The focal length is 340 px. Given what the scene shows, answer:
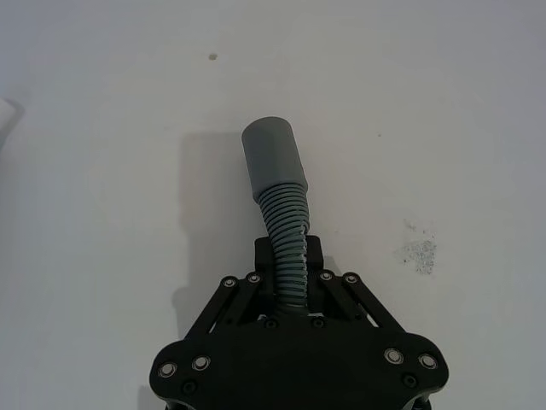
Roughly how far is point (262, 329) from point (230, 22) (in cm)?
19.6

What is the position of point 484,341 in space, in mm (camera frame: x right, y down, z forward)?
(102, 66, 161)

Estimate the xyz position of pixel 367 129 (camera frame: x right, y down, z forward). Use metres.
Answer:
(0.053, -0.044, 0.193)

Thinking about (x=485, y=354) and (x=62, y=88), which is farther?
(x=62, y=88)

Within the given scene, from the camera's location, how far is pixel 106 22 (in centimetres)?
22.5

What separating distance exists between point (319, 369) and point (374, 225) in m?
0.097

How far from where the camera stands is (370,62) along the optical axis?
206 mm

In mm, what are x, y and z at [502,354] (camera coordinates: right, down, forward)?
(109, 72, 159)

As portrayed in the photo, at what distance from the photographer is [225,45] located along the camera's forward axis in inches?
8.49

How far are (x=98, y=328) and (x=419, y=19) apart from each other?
0.867 ft

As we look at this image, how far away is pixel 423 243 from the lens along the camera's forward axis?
177 mm

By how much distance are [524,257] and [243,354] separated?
15.4 centimetres

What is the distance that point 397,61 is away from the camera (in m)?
0.205

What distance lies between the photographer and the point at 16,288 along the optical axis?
180mm

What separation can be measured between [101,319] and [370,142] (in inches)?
6.89

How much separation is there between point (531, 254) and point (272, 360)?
15.0 cm

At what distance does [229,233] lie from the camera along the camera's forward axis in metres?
0.183

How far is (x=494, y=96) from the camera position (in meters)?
0.195

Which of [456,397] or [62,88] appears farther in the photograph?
[62,88]

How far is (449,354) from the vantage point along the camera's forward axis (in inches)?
6.34
